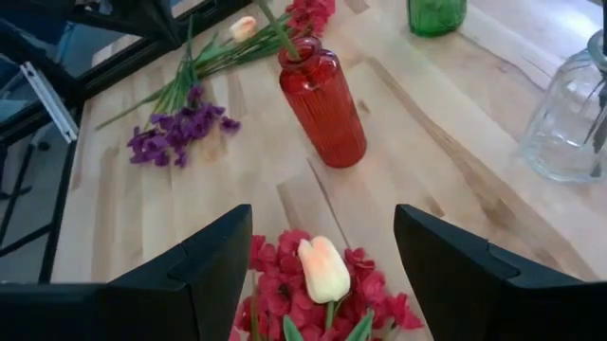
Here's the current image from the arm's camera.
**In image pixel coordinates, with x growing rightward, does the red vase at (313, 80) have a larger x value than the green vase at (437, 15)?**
No

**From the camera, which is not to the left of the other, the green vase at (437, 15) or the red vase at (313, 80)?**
The green vase

